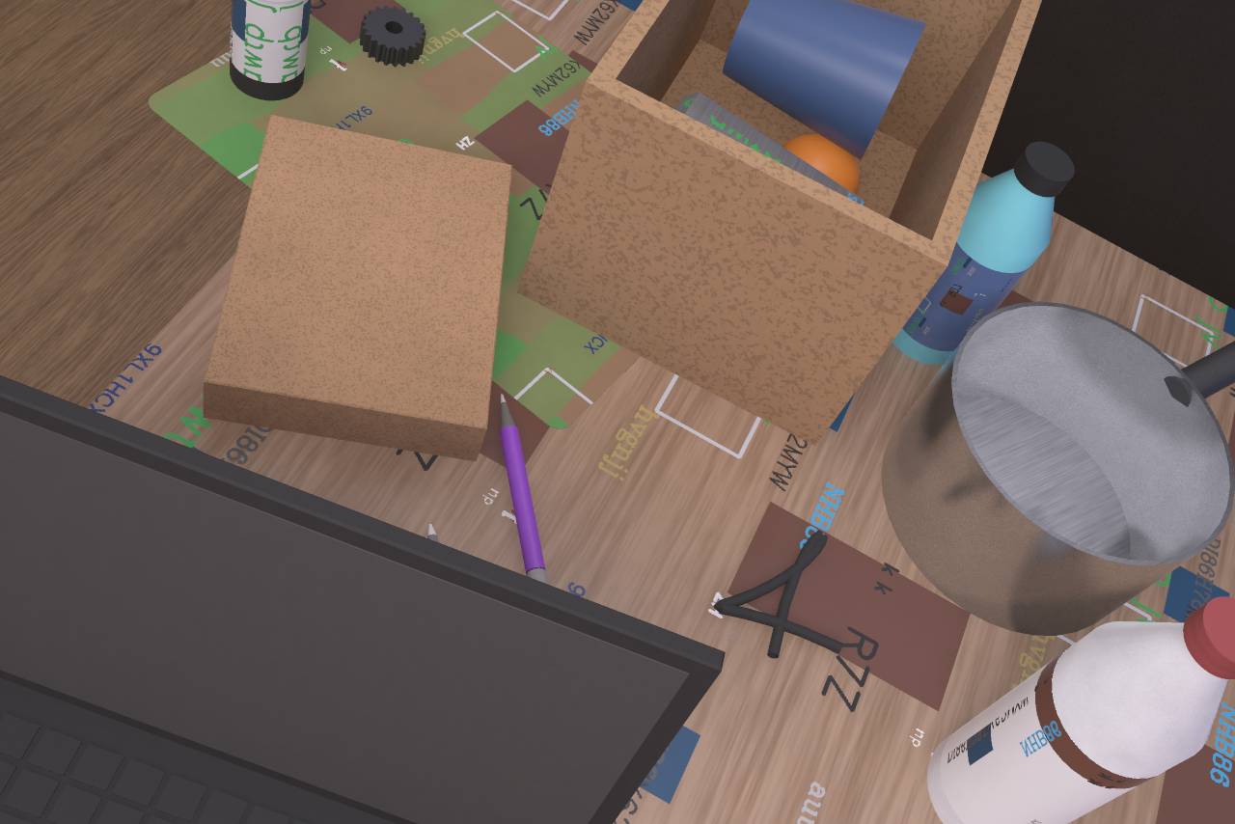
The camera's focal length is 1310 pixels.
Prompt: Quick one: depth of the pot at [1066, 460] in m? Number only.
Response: 0.820

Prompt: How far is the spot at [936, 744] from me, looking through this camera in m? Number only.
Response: 0.690

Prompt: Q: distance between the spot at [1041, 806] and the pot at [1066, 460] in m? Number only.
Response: 0.275

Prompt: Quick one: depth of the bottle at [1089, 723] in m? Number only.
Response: 0.556

